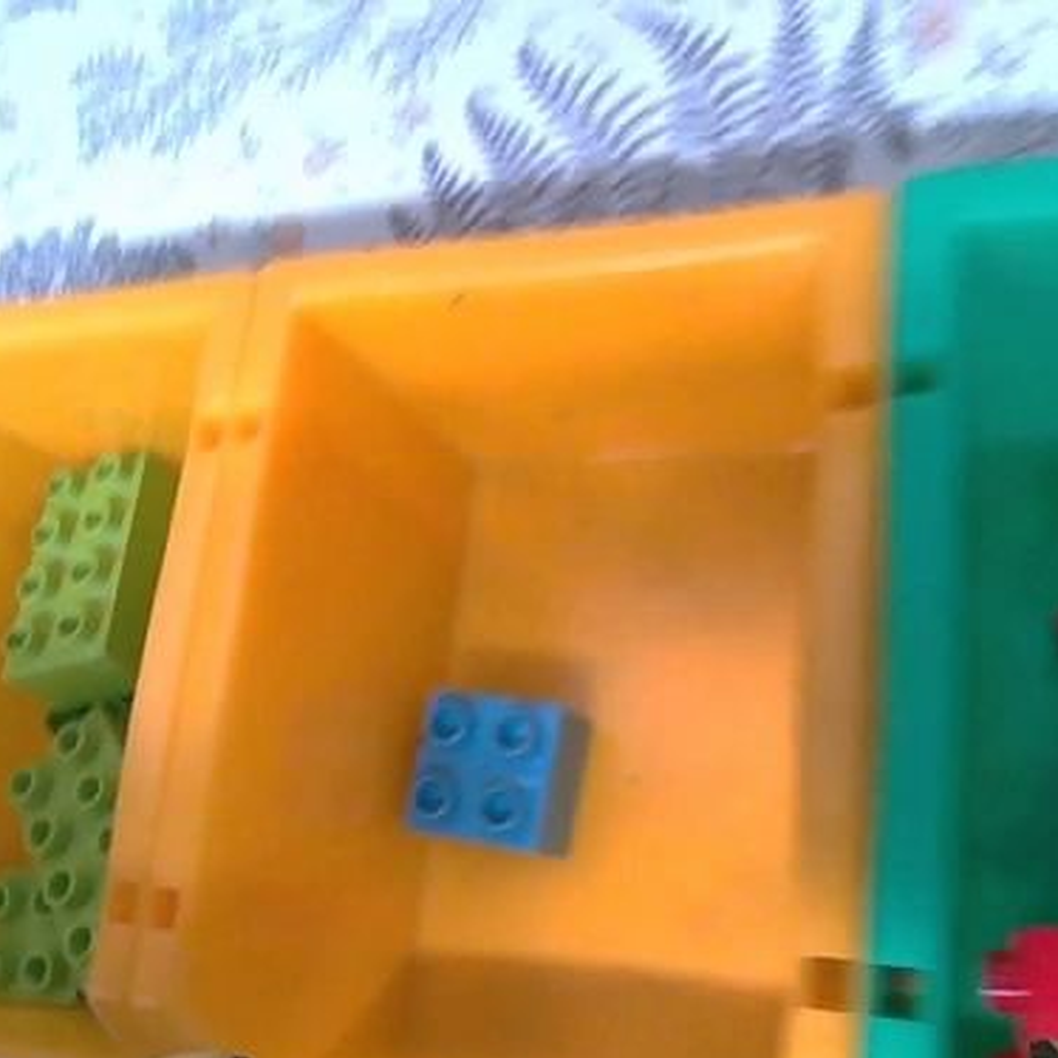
A grasp on the blue lego at (496, 779) requires a jaw opening of about 35 mm.
Straight-line distance, the lime green lego at (74, 637) to the blue lego at (496, 779): 112 mm.
The blue lego at (496, 779) appears at a camera distance of 234 mm.
